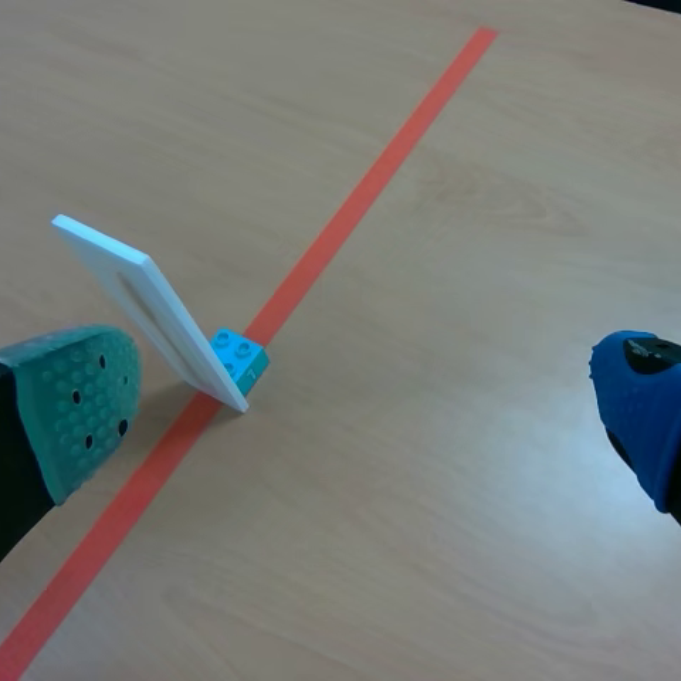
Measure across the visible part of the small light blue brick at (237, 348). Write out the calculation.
Physical size ≈ 3.8 cm
Opposite edges: (223, 328), (257, 377)
Apparent size = sqrt((257 - 223)^2 + (377 - 328)^2) = 60 px
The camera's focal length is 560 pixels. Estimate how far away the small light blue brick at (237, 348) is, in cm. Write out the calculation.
Distance from the camera = focal length * physical size / apparent size = 560 * 3.8 / 60 = 35.5 cm
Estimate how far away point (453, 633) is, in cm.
28.4
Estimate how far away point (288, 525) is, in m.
0.312
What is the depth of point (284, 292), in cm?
39.0
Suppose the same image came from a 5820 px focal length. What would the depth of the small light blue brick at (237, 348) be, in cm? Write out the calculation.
Distance from the camera = focal length * physical size / apparent size = 5820 * 3.8 / 60 = 368.6 cm
